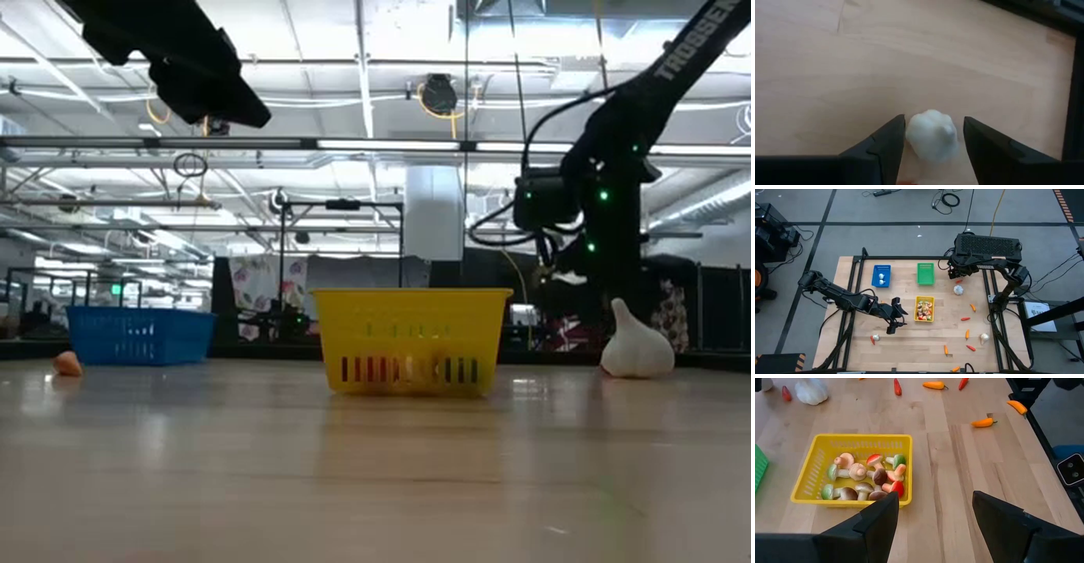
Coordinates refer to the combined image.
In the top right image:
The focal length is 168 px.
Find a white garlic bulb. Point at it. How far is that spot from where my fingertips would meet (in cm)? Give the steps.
Where the fingertips would meet: at (936, 122), depth ≈ 10.9 cm
White garlic bulb: at (932, 134), depth ≈ 12.0 cm
Ahead = object depth - fingertip depth = 12.0 - 10.9 = 1.1 cm
Right of the fingertips ≈ -0.2 cm
Down from the fingertips ≈ 1.1 cm
Straight-line distance = √(ahead² + right² + down²) = √(1.1² + (-0.2)² + 1.1²) = 1.6 cm
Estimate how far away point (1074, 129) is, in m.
0.163
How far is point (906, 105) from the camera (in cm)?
12.8
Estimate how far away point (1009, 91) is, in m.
0.151
